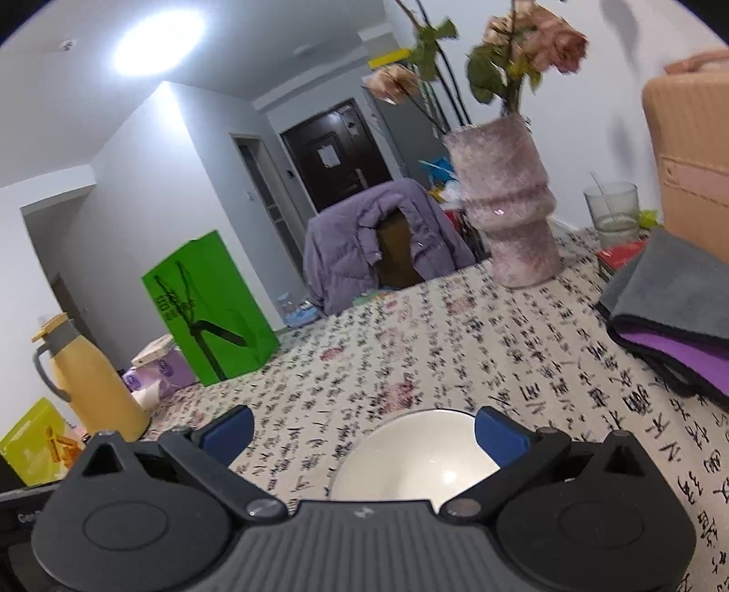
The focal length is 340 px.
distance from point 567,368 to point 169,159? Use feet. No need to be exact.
About 11 ft.
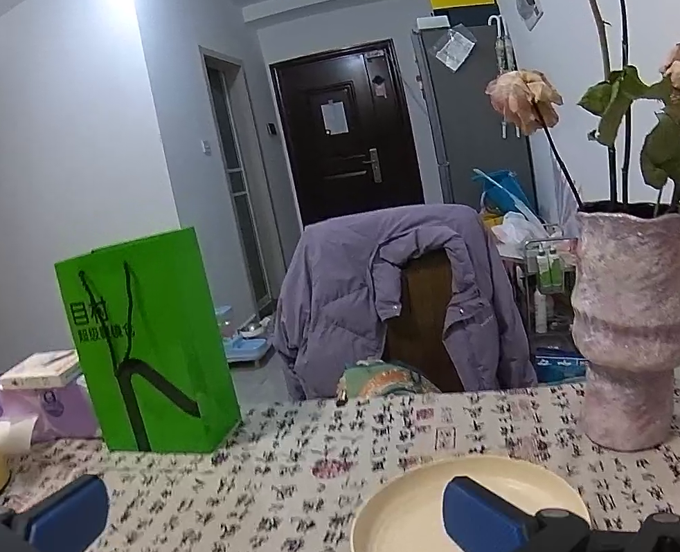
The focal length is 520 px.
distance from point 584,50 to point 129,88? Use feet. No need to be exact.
About 8 ft.
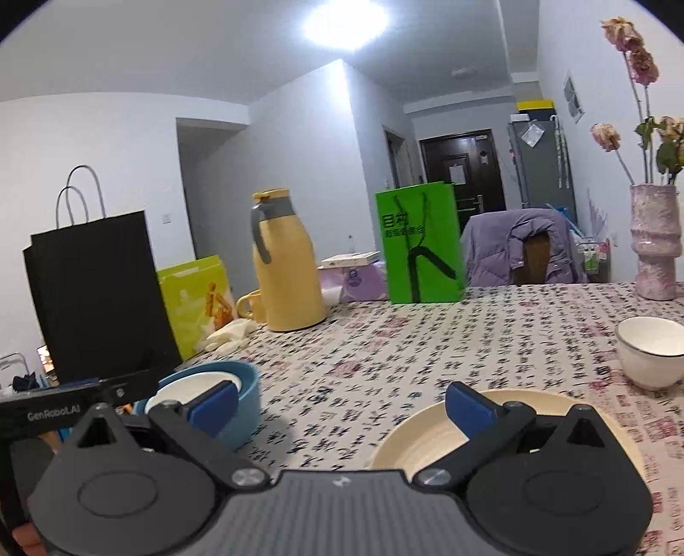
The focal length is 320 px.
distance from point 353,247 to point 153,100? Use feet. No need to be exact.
About 9 ft.
